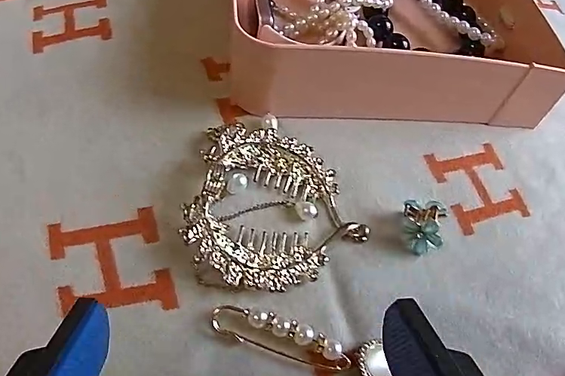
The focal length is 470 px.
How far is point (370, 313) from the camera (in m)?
0.17
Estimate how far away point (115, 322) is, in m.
0.16
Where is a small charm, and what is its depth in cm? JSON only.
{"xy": [421, 229], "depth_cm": 18.0}
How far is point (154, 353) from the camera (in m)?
0.16
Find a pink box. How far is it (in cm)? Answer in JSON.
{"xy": [278, 76], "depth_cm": 18.9}
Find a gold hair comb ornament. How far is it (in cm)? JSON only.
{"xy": [249, 256], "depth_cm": 17.7}
